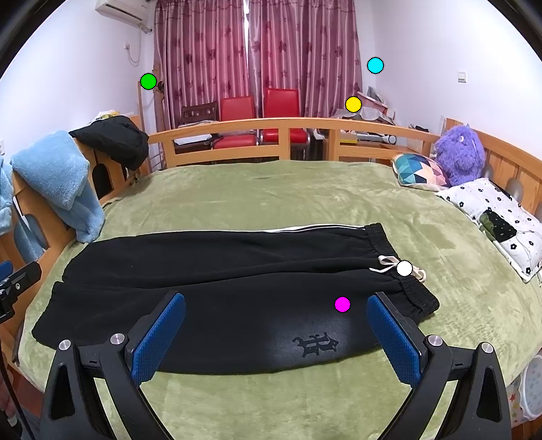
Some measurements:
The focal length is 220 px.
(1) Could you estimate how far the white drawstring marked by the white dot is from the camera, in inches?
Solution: Measured from the camera, the white drawstring marked by the white dot is 16.6 inches away.
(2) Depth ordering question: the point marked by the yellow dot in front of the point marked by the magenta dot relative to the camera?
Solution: no
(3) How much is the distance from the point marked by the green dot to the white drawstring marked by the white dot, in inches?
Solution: A straight line from the point marked by the green dot to the white drawstring marked by the white dot would be 117.9 inches long.
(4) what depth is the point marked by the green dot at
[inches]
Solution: The photo places the point marked by the green dot at a depth of 77.0 inches.
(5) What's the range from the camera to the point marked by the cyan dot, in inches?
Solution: The range from the camera to the point marked by the cyan dot is 75.5 inches.
